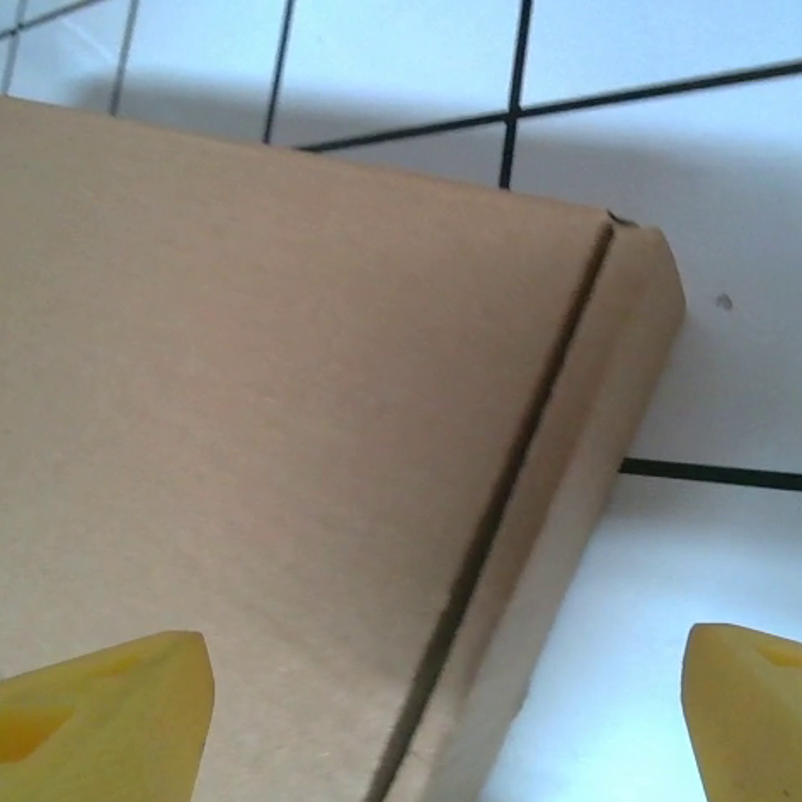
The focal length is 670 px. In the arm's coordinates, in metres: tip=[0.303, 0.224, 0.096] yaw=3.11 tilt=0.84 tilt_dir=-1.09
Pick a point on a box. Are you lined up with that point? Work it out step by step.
Box: pixel (227, 392)
Going straight down, the gripper lands at: (608, 627)
Gap right in the image ≈ -0.073 m
Gap up in the image ≈ 0.058 m
Image right, in the arm's axes = (cos(yaw), sin(yaw)) = (cos(3.11), sin(3.11)) = (-1.000, 0.032)
Image up, in the arm's axes = (-sin(yaw), cos(yaw)) = (-0.032, -1.000)
Move = gap right × image right + gap up × image up = -0.073 × (-1.000, 0.032) + 0.058 × (-0.032, -1.000) = (0.071, -0.060) m
New position = tip + move = (0.303, 0.224) + (0.071, -0.060) = (0.374, 0.164) m
Distance to move = √(0.071² + (-0.060)²) = 0.093 m
Lined up (within 0.02 m)? 0.093 ≥ 0.02, so no
